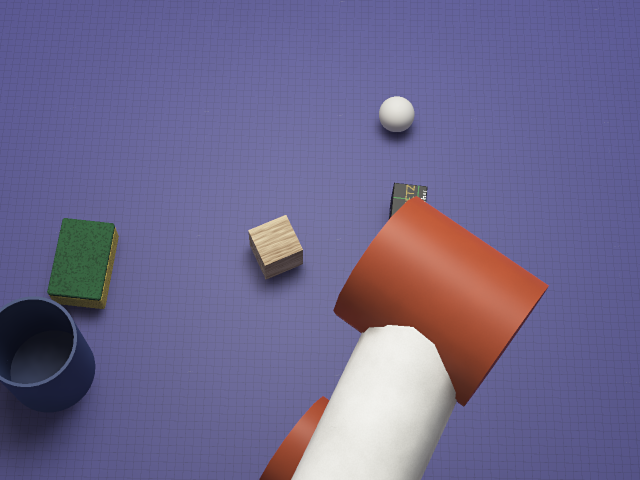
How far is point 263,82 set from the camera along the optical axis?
127.6cm

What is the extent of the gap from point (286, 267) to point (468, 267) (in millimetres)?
489

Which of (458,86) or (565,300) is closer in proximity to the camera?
(565,300)

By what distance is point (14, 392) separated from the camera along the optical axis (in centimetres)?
106.9

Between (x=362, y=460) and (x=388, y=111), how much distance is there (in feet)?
1.974

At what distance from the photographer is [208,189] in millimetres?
1225

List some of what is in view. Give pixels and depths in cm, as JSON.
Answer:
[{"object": "sponge", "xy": [83, 263], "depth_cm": 115.3}, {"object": "block", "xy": [276, 247], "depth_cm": 115.5}]

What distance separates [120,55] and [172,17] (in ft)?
0.254

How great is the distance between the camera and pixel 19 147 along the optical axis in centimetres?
123.8

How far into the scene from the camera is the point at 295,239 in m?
1.159

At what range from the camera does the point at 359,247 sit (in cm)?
120.3

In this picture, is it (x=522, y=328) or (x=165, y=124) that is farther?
(x=165, y=124)

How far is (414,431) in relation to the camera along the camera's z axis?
2.304ft

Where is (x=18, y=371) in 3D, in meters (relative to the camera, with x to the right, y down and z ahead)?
(-0.309, 0.135, 1.140)

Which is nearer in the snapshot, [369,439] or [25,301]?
[369,439]

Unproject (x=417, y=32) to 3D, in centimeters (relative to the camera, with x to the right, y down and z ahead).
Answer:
(11.4, -24.3, 130.5)

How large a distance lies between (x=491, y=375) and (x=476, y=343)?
47.0cm

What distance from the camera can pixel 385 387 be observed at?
70.3 cm
